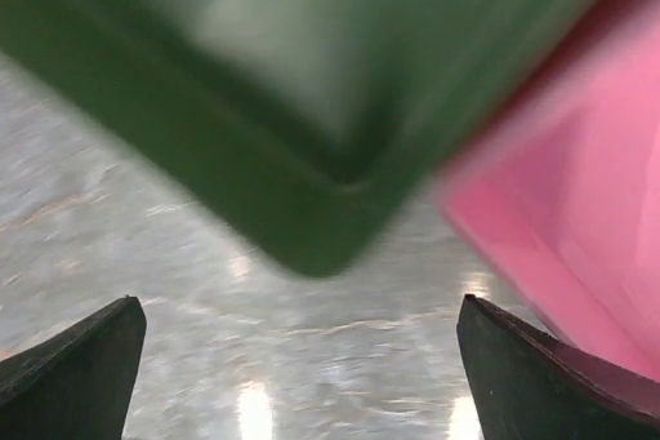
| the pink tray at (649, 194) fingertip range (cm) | 11.1 |
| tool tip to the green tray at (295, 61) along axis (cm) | 7.0 |
